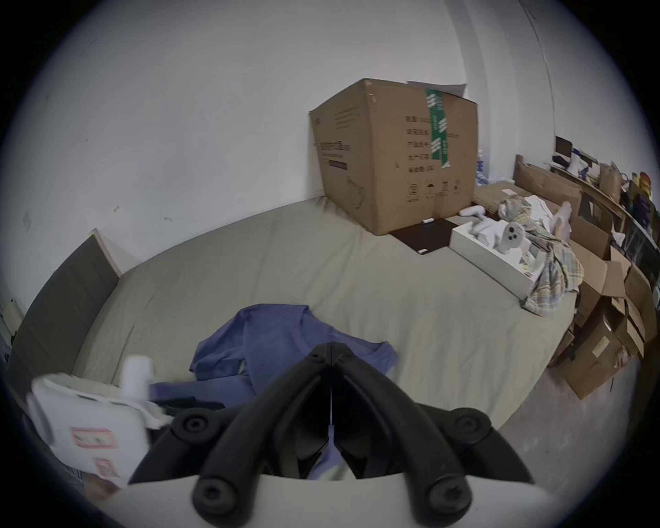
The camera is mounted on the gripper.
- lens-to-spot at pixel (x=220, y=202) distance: 0.927 meters.
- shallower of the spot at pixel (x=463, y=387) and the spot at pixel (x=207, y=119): The spot at pixel (x=463, y=387).
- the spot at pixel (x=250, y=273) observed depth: 0.563 meters.
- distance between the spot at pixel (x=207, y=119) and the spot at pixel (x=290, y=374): 1.142 meters.
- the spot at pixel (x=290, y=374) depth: 0.074 meters.
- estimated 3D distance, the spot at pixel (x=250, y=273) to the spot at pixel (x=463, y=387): 0.595 meters.
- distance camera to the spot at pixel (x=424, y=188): 0.592 meters.
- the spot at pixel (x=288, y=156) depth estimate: 0.932 meters.
